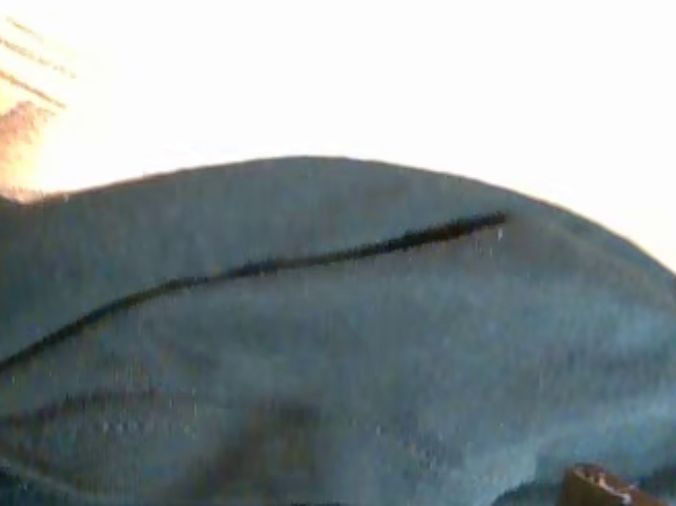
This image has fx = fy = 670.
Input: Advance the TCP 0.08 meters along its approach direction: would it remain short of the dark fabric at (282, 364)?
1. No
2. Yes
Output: 1.
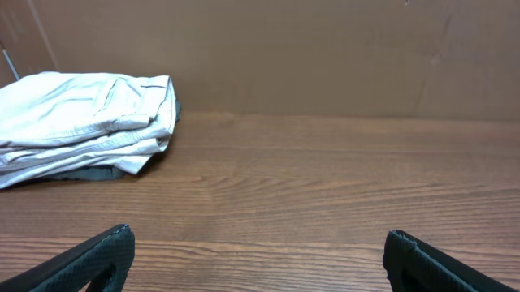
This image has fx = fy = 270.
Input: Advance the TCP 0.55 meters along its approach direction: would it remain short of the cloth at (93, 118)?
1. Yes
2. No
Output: 2.
